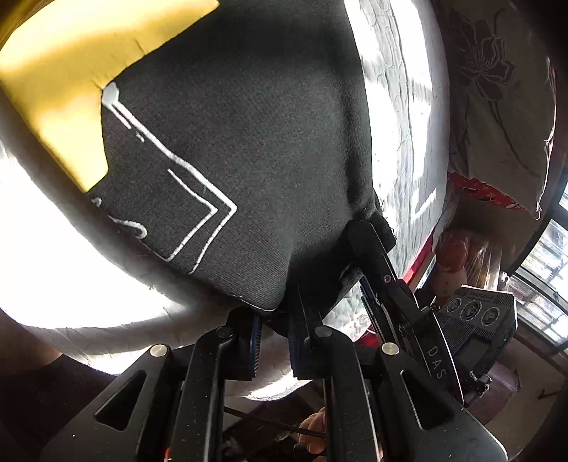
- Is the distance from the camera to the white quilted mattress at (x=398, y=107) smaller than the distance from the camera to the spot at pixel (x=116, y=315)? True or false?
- False
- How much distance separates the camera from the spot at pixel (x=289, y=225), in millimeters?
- 95 millimeters
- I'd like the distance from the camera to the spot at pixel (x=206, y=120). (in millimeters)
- 55 millimeters
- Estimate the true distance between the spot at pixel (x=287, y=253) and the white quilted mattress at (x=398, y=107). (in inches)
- 5.5 inches
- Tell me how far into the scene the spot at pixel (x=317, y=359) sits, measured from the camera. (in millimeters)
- 69 millimeters
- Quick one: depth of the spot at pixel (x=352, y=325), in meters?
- 0.259 meters
